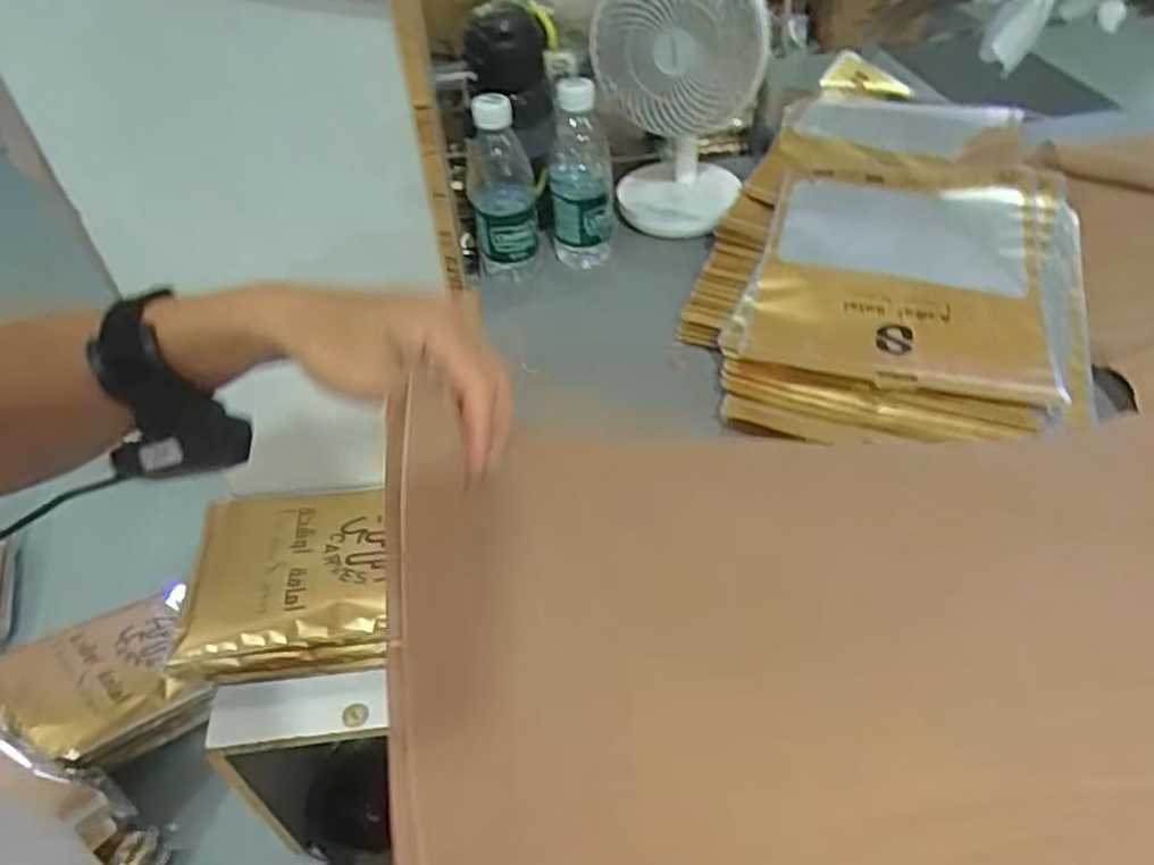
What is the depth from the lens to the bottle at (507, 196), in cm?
73.9
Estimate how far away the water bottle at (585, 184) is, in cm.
75.3
